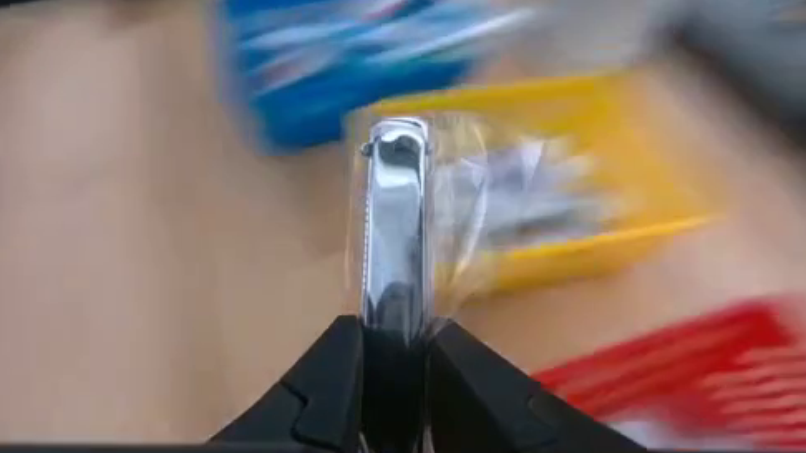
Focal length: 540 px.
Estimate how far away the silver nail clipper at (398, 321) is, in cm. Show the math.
Actual size ≈ 1.2 cm
Endpoints: (363, 321), (429, 322)
Size in the image = √((429 − 363)² + (322 − 321)²) = 66 px
Depth = focal length × actual size ÷ size in the image = 540 × 1.2 ÷ 66 = 9.8 cm
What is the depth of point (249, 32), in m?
0.335
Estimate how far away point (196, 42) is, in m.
0.414
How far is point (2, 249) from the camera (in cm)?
30.7
